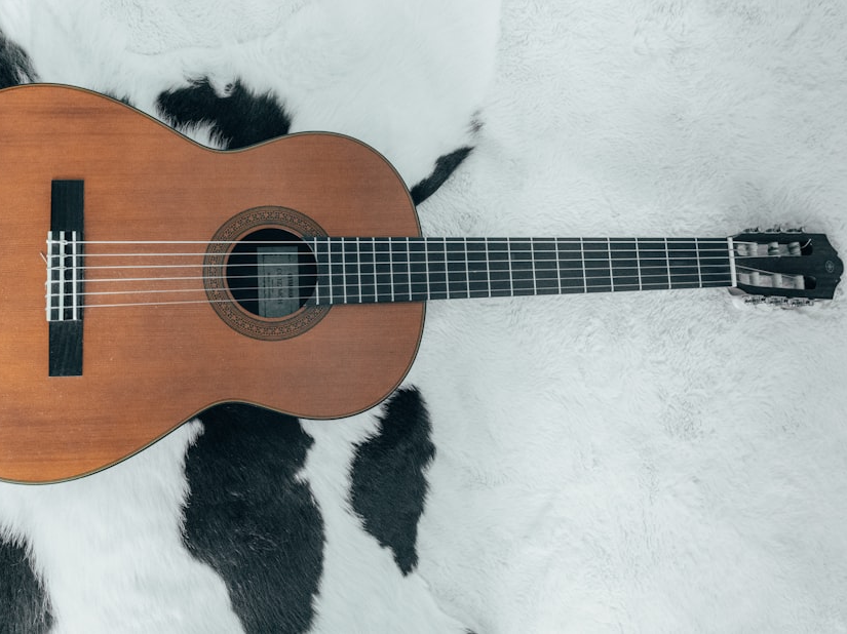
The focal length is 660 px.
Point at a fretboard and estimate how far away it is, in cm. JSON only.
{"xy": [509, 268], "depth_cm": 67.4}
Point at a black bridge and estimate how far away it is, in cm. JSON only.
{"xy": [66, 278], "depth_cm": 62.0}
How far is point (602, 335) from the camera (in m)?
0.74
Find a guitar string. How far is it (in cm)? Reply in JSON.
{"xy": [391, 253], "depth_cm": 65.4}
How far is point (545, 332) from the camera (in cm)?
73.8
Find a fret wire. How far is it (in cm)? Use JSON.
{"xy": [377, 274], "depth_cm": 65.2}
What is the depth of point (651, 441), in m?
0.73
